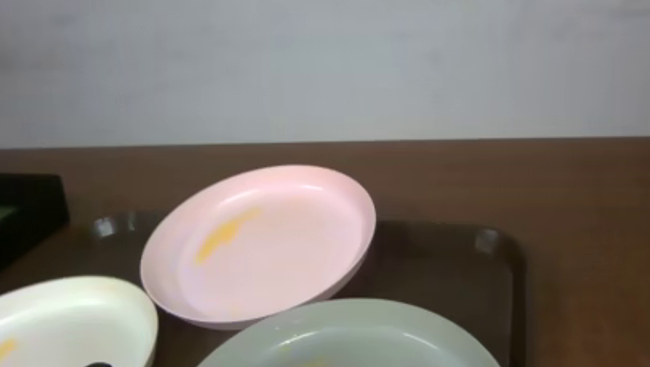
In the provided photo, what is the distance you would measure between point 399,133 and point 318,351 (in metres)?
0.353

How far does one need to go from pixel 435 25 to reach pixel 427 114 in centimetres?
10.1

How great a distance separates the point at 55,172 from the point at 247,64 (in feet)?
0.927

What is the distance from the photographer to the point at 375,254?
1.396ft

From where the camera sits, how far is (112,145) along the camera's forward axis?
75.6 cm

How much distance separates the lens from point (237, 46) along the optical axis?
635mm

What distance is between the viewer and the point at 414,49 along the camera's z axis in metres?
0.576

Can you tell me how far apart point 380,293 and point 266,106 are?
348mm

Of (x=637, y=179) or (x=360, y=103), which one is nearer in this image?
(x=637, y=179)

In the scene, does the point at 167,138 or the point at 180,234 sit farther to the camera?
the point at 167,138

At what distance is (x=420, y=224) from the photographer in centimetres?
43.2

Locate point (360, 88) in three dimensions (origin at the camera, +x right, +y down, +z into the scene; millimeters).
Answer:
(43, -110, 615)

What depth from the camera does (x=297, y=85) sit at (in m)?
0.636

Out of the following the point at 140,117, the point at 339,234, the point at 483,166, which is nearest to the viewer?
the point at 339,234

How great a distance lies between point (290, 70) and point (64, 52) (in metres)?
0.307

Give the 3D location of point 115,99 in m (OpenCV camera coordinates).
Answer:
(-0.273, -0.109, 0.719)

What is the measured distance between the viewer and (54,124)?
2.520 feet

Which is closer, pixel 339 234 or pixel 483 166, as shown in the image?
pixel 339 234

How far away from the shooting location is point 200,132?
27.84 inches

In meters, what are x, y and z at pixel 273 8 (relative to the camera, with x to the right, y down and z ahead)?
(-0.056, -0.195, 0.601)

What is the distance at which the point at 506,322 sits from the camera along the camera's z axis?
335mm

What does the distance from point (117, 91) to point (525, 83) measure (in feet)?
1.678

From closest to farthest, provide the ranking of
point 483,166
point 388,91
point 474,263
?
point 474,263 < point 483,166 < point 388,91
